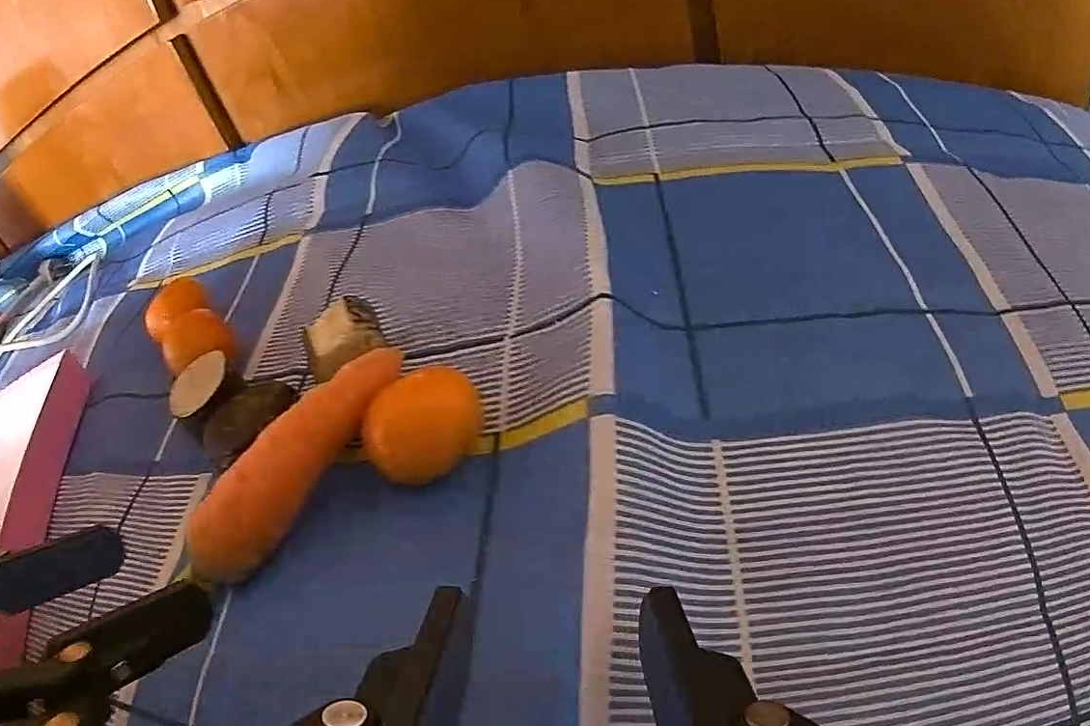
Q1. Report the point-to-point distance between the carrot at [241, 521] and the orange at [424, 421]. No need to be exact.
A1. 7 centimetres

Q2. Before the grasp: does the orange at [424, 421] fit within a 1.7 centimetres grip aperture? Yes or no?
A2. no

